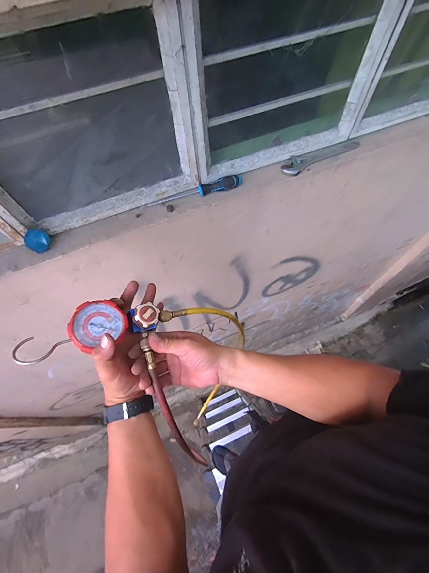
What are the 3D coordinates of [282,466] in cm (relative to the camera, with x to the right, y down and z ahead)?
(8.7, 22.7, 32.8)

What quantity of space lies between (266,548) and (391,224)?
1.493 meters

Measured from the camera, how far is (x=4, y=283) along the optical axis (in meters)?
0.607

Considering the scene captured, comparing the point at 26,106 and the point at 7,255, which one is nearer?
the point at 26,106

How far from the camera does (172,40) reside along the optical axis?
16.14 inches

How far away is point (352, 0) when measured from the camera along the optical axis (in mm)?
467

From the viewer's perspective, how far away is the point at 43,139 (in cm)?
48.5

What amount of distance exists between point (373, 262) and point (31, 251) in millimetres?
1824

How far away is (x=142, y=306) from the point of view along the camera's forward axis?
36.3cm

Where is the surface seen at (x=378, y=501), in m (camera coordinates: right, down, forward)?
(0.127, 0.165, 0.200)

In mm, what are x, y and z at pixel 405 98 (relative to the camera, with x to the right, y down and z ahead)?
(578, -568, 769)

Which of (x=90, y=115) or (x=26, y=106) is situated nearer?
(x=26, y=106)

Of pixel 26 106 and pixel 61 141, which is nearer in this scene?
pixel 26 106

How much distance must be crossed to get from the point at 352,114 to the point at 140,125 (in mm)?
543

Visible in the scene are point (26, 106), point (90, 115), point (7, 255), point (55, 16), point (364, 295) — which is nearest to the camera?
point (55, 16)

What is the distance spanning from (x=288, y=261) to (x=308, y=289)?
0.469 m

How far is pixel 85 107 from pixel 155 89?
0.435 feet

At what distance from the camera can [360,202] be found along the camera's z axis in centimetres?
105.9

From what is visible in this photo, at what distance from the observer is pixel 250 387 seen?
40.9cm

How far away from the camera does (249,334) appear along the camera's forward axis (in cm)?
195.7

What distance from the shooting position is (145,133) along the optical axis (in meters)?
0.538

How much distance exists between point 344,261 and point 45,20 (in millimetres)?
1363

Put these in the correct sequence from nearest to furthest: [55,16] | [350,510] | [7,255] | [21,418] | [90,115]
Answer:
1. [350,510]
2. [55,16]
3. [90,115]
4. [7,255]
5. [21,418]
